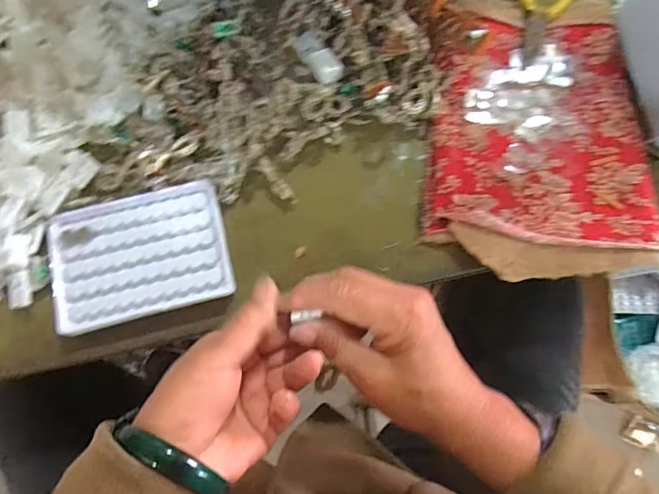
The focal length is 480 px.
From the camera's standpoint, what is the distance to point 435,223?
1.227ft

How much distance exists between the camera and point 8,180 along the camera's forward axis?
369 mm

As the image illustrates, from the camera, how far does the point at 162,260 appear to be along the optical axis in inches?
14.47

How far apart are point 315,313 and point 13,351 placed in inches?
9.94

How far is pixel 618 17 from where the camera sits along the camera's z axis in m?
0.402

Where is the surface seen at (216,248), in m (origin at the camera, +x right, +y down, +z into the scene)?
(-0.087, 0.001, 0.370)

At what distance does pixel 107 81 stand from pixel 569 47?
0.384m

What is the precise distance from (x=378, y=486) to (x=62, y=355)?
0.878 ft

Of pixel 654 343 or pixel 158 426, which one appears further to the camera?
pixel 654 343

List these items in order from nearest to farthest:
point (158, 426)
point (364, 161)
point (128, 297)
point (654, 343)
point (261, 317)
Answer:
1. point (158, 426)
2. point (261, 317)
3. point (128, 297)
4. point (364, 161)
5. point (654, 343)

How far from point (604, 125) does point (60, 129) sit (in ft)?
1.436

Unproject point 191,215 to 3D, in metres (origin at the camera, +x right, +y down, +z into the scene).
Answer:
(-0.109, -0.025, 0.375)

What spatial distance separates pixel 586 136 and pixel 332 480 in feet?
1.123

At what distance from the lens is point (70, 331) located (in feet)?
1.162

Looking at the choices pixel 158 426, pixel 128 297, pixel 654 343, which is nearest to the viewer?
pixel 158 426

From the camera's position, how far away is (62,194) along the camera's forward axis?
371 millimetres

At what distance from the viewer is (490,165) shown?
381 millimetres

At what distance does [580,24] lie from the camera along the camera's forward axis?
39.8 cm

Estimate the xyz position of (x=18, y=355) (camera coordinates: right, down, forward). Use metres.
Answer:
(-0.240, 0.083, 0.368)

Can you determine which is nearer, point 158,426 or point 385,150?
point 158,426

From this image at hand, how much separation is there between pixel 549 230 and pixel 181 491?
0.991ft

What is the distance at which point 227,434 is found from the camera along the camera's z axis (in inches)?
10.69

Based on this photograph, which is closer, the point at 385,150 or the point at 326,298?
the point at 326,298
